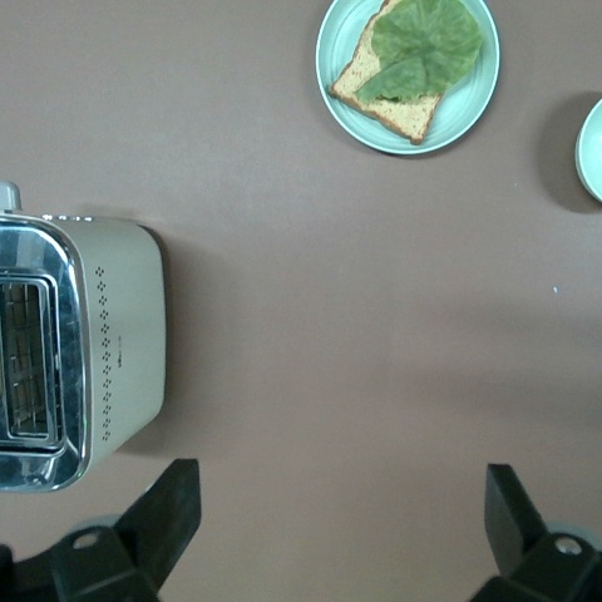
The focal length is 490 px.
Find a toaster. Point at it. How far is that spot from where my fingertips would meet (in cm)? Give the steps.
Where the fingertips would meet: at (343, 490), depth ≈ 16.4 cm
Toaster: at (67, 314), depth ≈ 41.2 cm
Forward = object depth − fingertip depth = 41.2 − 16.4 = 24.8 cm
Right of the fingertips ≈ -25.2 cm
Down from the fingertips ≈ -5.6 cm
Distance = √(forward² + right² + down²) = √(24.8² + (-25.2)² + (-5.6)²) = 35.8 cm
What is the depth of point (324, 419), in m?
0.610
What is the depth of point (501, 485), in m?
0.134
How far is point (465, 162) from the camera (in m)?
0.560
